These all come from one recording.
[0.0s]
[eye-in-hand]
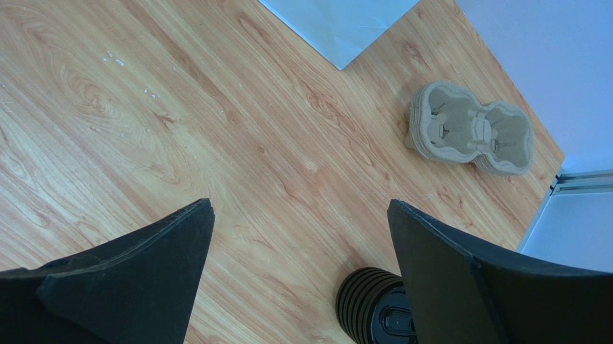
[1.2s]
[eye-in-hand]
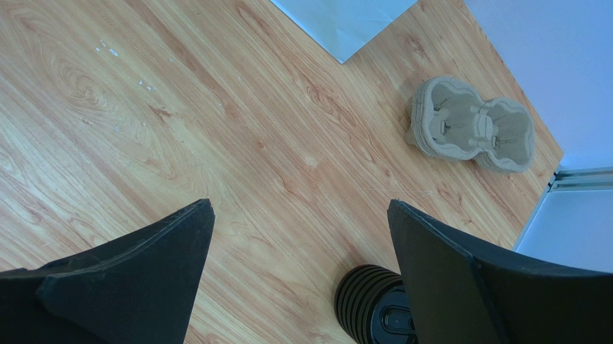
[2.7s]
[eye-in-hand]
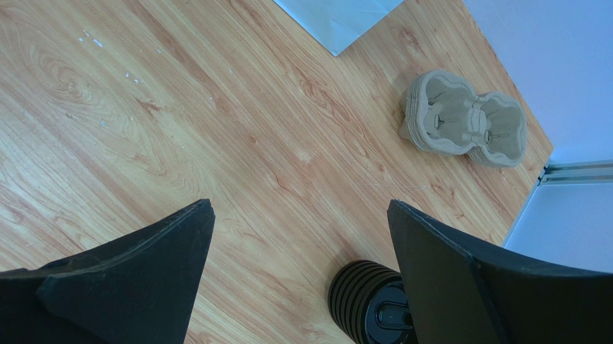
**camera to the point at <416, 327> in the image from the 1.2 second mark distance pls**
It's roughly 11.6 cm from the lens.

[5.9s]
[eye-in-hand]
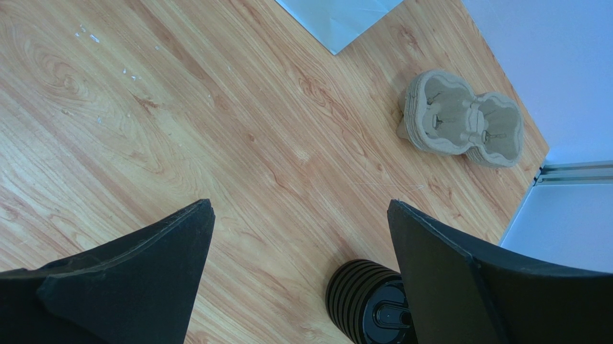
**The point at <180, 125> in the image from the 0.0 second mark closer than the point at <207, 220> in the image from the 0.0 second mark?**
no

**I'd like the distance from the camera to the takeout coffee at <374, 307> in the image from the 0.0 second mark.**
The takeout coffee at <374, 307> in the image from the 0.0 second mark sits about 31.0 cm away.

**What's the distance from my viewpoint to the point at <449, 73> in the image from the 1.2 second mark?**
The camera is 49.3 cm from the point at <449, 73> in the image from the 1.2 second mark.

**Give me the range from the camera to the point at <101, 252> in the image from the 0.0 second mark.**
I'd say 8.4 cm.

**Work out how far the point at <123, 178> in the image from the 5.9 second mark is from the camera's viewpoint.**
29.6 cm or so.

